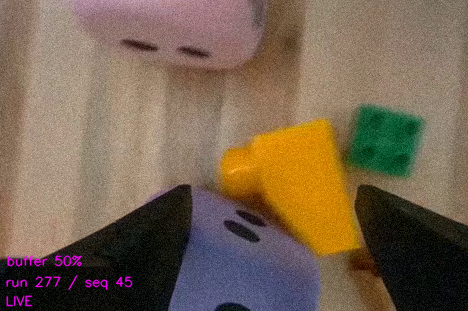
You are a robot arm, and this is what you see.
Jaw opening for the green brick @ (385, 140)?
34 mm
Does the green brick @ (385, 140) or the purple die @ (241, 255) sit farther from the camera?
the green brick
